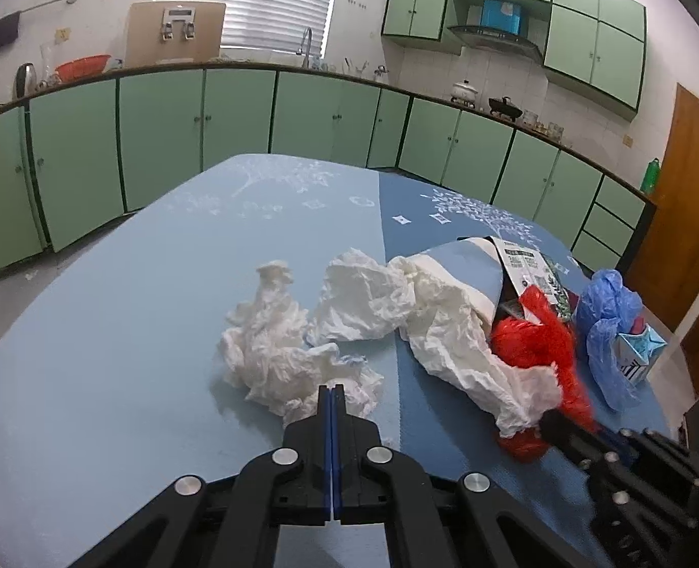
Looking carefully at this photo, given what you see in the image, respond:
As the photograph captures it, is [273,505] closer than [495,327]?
Yes

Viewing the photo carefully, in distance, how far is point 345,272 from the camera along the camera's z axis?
0.571 ft

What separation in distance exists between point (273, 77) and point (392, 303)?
1.737m

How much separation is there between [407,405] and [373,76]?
121.20 inches

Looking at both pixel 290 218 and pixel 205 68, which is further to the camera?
pixel 205 68

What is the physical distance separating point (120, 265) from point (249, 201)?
0.537ft

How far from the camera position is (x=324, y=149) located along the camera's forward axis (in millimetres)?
1963

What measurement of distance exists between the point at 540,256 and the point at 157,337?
29.3 centimetres

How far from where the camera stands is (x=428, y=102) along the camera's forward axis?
2211mm

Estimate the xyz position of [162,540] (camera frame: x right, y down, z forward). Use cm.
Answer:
(-3.6, 5.0, 3.7)

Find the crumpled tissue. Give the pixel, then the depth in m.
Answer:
(278, 354), 0.118 m

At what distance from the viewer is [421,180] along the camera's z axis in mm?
2531

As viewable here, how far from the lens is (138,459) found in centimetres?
9.8

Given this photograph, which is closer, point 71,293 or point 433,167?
point 71,293

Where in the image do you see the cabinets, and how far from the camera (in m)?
(161, 130), 1.147 m

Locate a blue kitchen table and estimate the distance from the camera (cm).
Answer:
(126,354), 14.1 cm

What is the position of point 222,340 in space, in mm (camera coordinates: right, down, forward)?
(-57, 25, 131)

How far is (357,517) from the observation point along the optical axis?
0.195ft

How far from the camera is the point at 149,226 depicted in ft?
0.844

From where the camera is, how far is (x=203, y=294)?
19.4 centimetres
